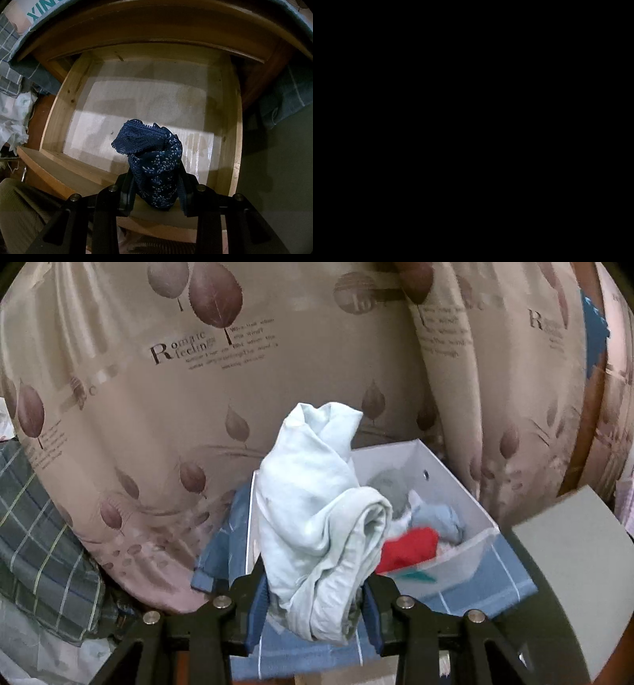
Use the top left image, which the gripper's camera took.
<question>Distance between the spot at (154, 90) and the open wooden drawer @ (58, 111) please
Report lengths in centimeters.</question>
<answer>My estimate is 23.1 centimeters.</answer>
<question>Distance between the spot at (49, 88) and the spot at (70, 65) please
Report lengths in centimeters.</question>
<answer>My estimate is 9.3 centimeters.</answer>
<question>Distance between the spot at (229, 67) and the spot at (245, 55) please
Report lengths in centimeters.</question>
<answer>My estimate is 10.8 centimeters.</answer>
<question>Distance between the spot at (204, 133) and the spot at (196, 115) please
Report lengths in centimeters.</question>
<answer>My estimate is 3.9 centimeters.</answer>
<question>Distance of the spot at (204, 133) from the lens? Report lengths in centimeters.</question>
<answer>Its depth is about 23.7 centimeters.</answer>
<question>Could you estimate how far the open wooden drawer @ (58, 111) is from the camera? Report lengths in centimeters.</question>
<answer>The open wooden drawer @ (58, 111) sits about 23.8 centimeters away.</answer>
